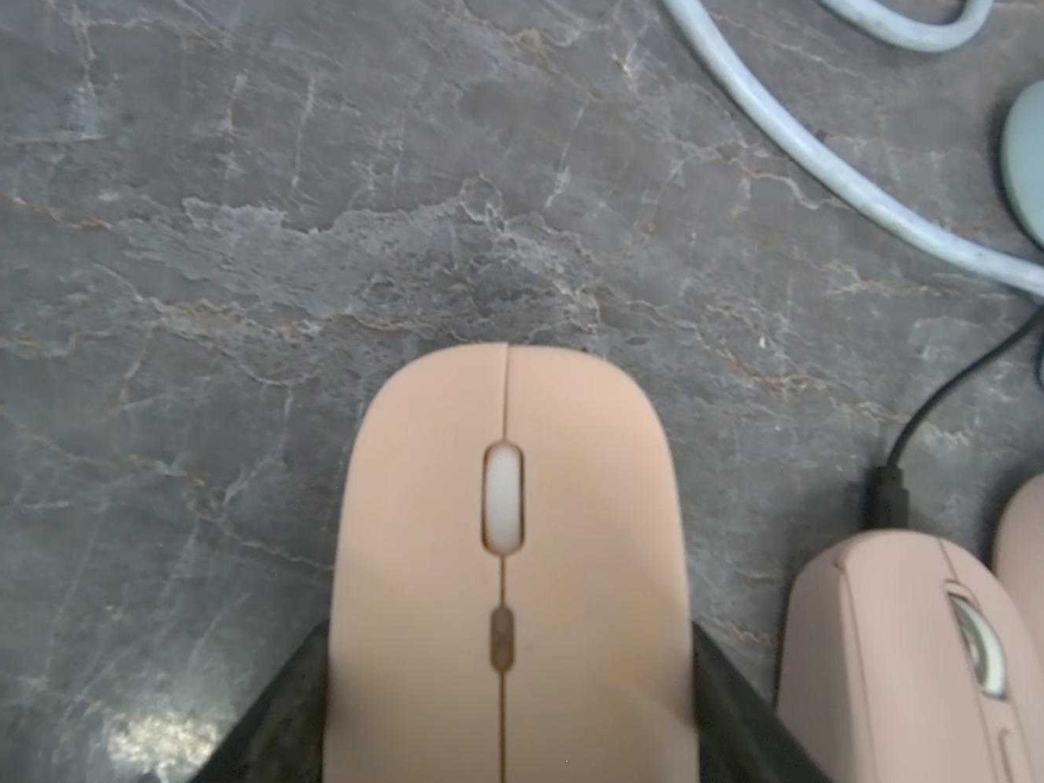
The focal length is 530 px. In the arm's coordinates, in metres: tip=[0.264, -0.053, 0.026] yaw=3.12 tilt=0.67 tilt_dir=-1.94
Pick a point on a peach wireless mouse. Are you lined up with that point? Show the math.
Peach wireless mouse: pixel (511, 668)
Going straight down, the gripper lands at: (504, 642)
Error right in the picture ≈ -0.005 m
Error up in the picture ≈ 0.004 m
Picture right, in the arm's axes = (cos(yaw), sin(yaw)) = (cos(3.12), sin(3.12)) = (-1.000, 0.022)
Picture up, in the arm's axes = (-sin(yaw), cos(yaw)) = (-0.022, -1.000)
Move = error right × picture right + error up × picture up = -0.005 × (-1.000, 0.022) + 0.004 × (-0.022, -1.000) = (0.005, -0.004) m
Target = tip + move = (0.264, -0.053) + (0.005, -0.004) = (0.269, -0.057) m
Distance to move = √(0.005² + (-0.004)²) = 0.006 m
Lined up (within 0.02 m)? 0.006 < 0.02, so yes
